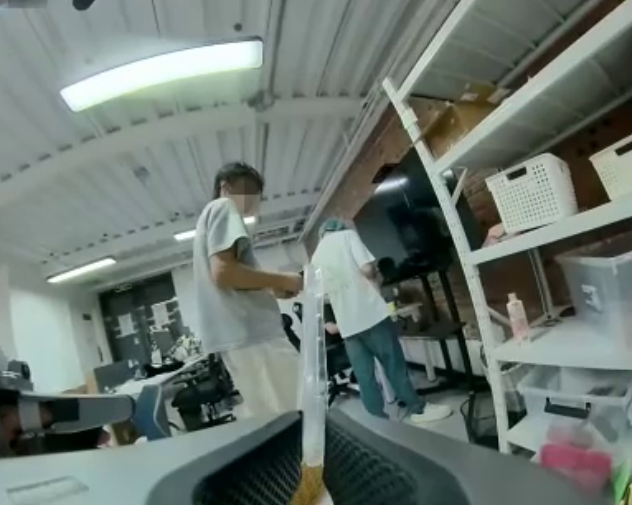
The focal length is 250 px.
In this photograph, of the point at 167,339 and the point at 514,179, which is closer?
the point at 514,179

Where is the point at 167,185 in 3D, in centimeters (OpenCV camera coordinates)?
(-174.1, -83.2, 272.8)

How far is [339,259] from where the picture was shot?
59.82 inches

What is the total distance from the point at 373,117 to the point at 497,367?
217.2cm

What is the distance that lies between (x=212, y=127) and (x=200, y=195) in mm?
1427

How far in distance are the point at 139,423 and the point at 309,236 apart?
4.053 metres

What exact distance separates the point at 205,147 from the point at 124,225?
1845 millimetres

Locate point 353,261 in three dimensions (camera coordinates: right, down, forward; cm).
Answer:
(22.6, 5.2, 149.2)

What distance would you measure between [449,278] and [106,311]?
5931 mm

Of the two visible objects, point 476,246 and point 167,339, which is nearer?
point 476,246

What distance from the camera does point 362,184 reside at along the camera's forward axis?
2.754 meters

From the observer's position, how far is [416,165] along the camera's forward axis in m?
1.351

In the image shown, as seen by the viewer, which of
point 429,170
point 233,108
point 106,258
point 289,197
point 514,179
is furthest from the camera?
point 289,197

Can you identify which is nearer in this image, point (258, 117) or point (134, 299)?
point (258, 117)

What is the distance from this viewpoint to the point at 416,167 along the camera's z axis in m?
1.355

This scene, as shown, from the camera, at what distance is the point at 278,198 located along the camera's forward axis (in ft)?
13.116

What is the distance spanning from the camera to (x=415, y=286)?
219.5cm

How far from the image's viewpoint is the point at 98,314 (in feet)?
13.370

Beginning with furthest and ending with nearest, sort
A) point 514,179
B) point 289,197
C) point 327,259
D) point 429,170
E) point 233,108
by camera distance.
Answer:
point 289,197 > point 233,108 > point 327,259 > point 429,170 > point 514,179

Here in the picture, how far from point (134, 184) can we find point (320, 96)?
2.166 meters

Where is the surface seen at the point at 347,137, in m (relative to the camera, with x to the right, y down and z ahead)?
(0.327, -1.216, 2.585)

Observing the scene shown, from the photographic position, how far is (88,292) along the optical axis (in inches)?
159.61

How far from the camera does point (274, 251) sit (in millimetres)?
4971
